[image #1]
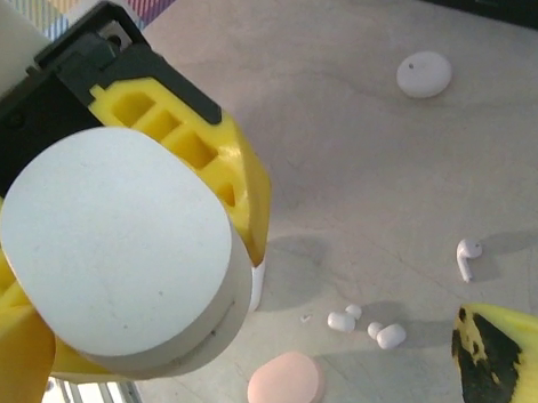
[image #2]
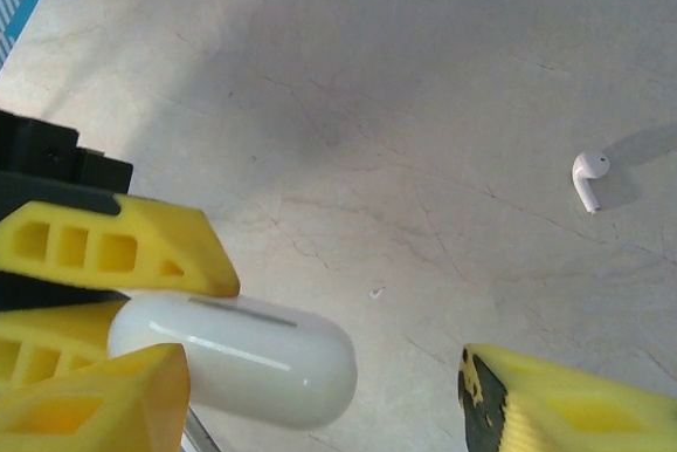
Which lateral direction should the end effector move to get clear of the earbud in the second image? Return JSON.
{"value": "left"}
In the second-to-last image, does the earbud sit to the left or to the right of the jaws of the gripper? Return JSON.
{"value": "right"}
